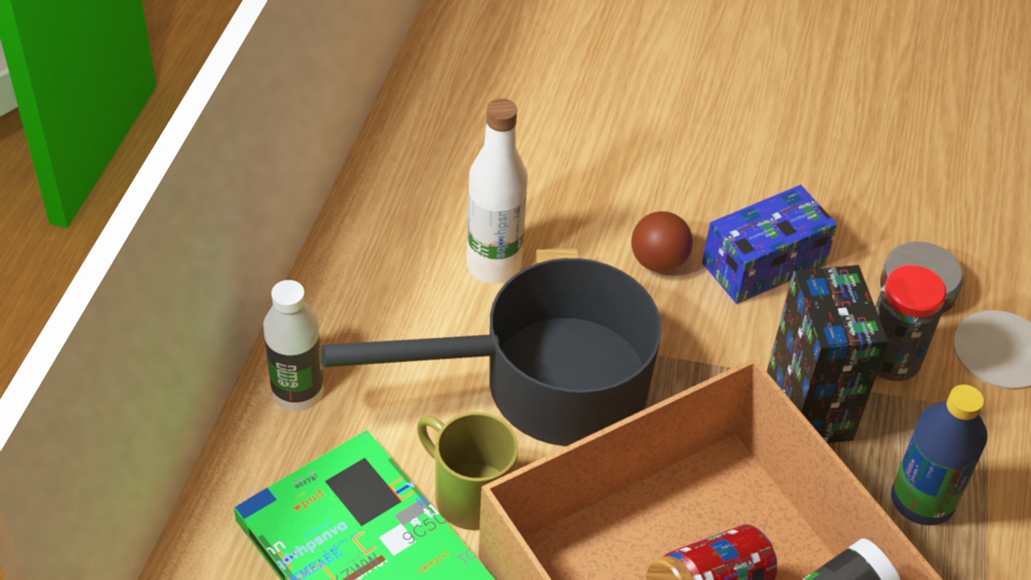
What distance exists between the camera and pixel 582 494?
154.3cm

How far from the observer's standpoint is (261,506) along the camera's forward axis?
5.007 ft

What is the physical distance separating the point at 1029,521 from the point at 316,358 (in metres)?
0.715

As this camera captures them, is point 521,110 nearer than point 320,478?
No

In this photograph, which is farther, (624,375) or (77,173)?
(77,173)

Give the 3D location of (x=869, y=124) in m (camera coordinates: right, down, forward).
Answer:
(0.422, -0.197, 1.932)

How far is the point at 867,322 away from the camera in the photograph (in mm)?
1522

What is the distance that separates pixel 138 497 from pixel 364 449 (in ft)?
0.751

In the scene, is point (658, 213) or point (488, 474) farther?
point (658, 213)

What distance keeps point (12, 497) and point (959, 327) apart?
3.310 ft

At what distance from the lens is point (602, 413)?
1.577 meters

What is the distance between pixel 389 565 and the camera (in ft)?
4.894

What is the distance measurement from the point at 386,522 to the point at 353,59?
549 millimetres

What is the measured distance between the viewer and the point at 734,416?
5.253ft

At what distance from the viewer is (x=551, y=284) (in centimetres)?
167.1

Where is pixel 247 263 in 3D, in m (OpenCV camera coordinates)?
(-0.264, -0.026, 1.596)

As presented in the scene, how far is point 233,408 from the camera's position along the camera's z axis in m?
1.627

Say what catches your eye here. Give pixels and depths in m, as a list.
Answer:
- box (828, 349): 1.504 m
- jar (909, 319): 1.606 m
